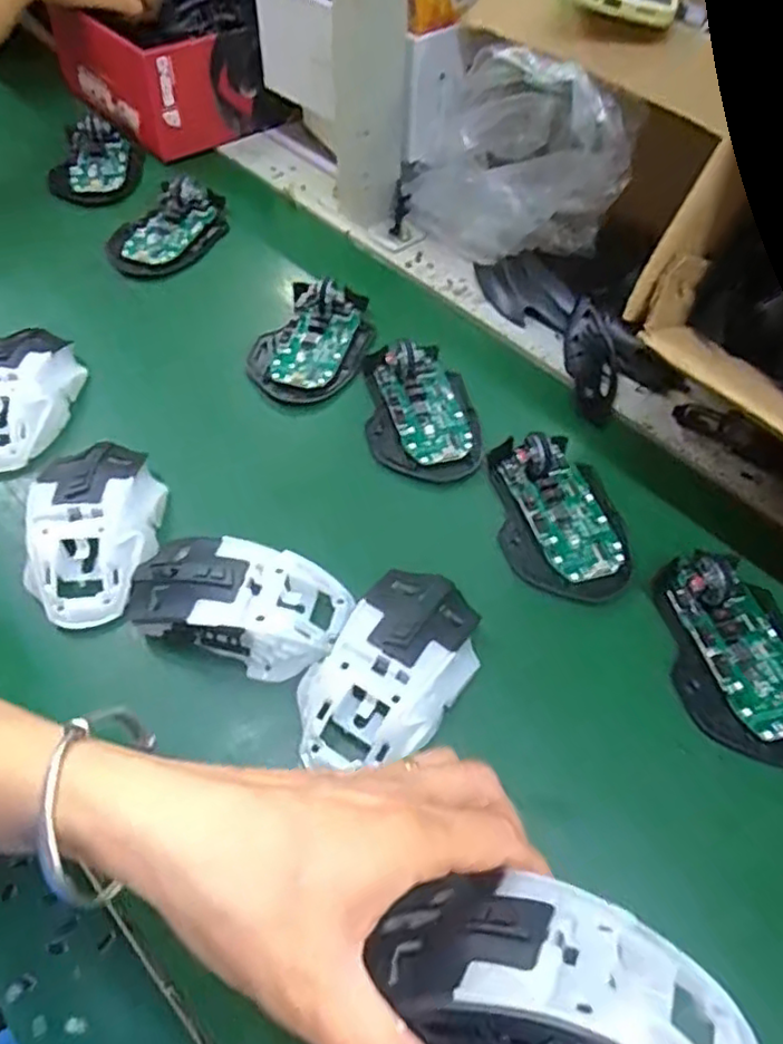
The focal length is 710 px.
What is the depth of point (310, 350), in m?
0.494
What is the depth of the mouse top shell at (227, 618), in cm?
36.9
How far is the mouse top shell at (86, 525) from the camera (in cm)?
39.7
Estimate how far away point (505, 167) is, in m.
0.495
